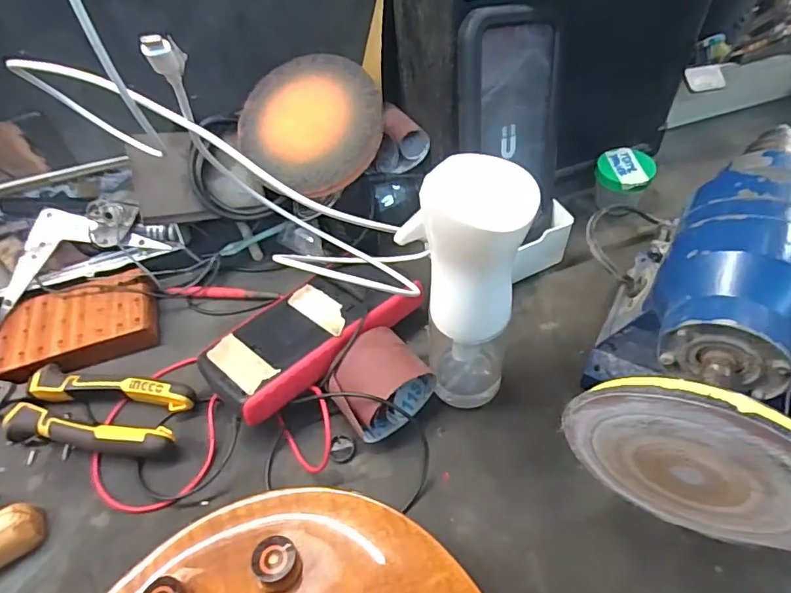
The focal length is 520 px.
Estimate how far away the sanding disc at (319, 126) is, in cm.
42.5
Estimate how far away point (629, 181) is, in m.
0.468
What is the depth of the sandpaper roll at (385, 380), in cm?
37.5
